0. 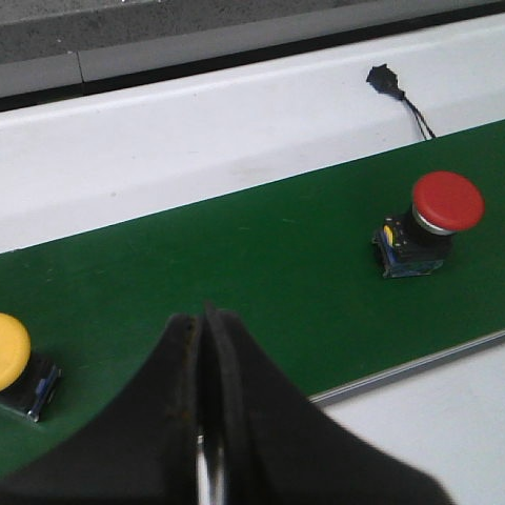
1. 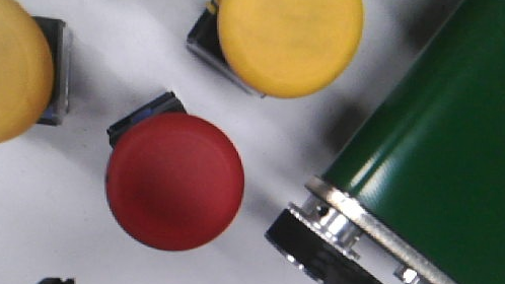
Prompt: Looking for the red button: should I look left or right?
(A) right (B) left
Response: (B)

